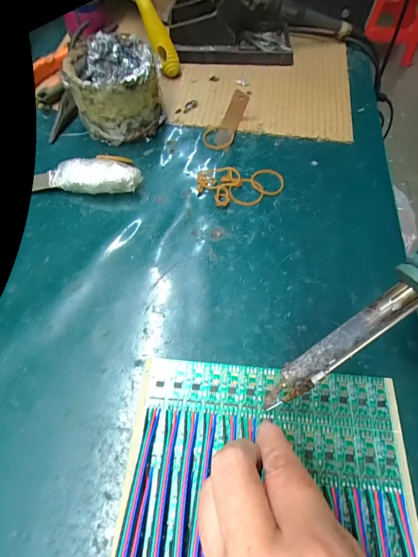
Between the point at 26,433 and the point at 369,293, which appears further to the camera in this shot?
the point at 369,293

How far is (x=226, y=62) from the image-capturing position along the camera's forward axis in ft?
1.271

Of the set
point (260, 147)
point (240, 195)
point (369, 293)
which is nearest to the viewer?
point (369, 293)

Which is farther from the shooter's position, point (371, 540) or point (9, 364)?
point (9, 364)

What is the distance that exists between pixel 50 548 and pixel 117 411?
0.073 m

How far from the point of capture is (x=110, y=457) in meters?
0.194

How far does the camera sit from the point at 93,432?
20.0 cm

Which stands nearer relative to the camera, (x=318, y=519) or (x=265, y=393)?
(x=318, y=519)

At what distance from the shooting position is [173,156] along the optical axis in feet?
1.048

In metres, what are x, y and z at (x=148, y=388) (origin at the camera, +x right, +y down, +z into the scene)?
(-0.040, 0.073, 0.212)

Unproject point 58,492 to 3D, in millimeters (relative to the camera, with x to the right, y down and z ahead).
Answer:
(-87, 124, 186)

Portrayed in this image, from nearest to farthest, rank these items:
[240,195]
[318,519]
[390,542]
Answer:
[318,519]
[390,542]
[240,195]

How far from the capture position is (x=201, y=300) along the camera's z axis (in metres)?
0.247

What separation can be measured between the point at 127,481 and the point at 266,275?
0.168m

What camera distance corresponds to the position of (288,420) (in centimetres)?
20.3

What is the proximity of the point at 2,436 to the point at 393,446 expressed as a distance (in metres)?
0.241

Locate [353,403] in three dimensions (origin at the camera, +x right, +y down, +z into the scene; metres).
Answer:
(0.093, 0.081, 0.208)

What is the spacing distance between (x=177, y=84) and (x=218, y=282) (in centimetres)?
25.6

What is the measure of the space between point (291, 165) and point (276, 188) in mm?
37

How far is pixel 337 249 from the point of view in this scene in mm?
269

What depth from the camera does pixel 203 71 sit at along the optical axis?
0.384 metres

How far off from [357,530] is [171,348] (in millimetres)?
148

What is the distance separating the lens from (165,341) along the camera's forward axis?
0.229 metres
